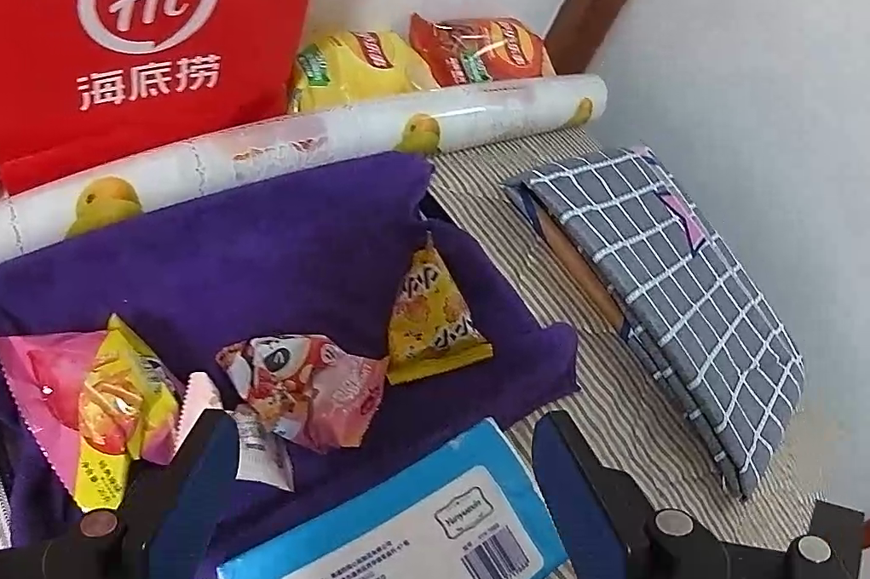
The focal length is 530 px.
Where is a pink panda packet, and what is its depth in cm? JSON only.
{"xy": [308, 382], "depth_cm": 26.8}
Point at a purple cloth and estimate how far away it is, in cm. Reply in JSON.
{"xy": [267, 246], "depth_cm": 35.4}
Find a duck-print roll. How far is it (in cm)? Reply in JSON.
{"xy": [223, 151], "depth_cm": 32.4}
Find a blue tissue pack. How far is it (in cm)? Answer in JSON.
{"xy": [394, 569], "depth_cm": 20.6}
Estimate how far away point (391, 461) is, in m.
0.28
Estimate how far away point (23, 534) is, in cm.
18.0
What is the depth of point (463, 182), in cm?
46.7
